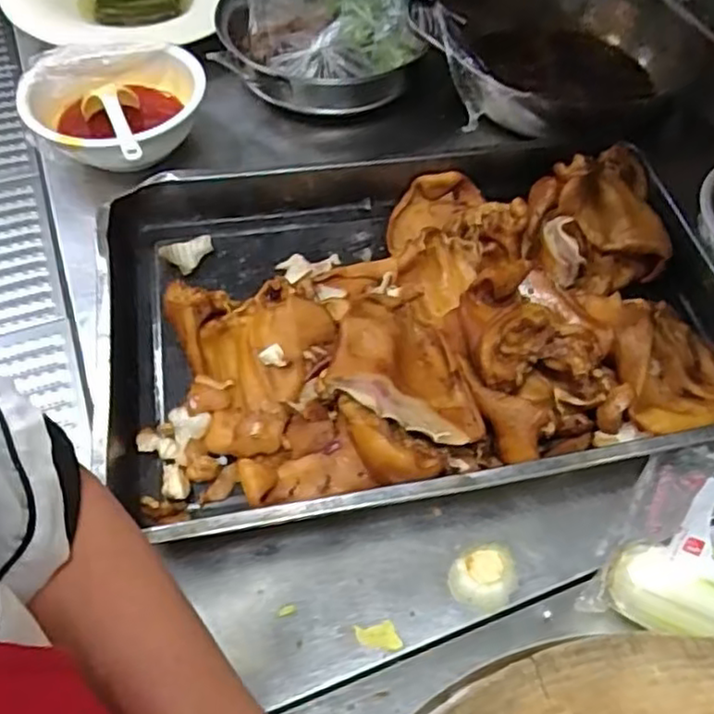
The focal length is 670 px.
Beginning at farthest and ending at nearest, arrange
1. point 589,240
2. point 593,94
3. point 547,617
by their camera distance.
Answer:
1. point 593,94
2. point 589,240
3. point 547,617

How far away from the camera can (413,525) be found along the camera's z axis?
1.794 ft

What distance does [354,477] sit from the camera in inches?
21.34

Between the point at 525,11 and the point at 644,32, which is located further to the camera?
the point at 525,11

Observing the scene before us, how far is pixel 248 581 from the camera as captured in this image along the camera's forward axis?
1.716ft

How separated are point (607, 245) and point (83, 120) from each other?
625 millimetres

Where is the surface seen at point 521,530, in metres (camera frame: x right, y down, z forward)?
(0.137, 0.145, 0.549)

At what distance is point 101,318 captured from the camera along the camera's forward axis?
69.4 cm

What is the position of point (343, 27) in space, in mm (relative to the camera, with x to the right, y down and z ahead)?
(-15, -393, 832)

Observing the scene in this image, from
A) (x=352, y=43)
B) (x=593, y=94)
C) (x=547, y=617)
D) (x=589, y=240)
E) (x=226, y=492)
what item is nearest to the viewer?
(x=547, y=617)

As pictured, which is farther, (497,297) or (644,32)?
(644,32)

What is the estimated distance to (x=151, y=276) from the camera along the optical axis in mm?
714

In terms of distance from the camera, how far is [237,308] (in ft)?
2.028

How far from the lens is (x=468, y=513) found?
0.554 meters

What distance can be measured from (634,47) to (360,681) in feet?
2.649

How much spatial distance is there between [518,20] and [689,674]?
0.840m

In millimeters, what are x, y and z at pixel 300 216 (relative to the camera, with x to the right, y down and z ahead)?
(-61, -152, 752)

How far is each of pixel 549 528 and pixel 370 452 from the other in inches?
6.72

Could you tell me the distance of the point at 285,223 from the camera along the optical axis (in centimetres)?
75.1

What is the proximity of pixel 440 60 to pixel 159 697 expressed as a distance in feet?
2.436

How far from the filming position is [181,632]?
29.7 centimetres

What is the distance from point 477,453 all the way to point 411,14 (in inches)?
23.05
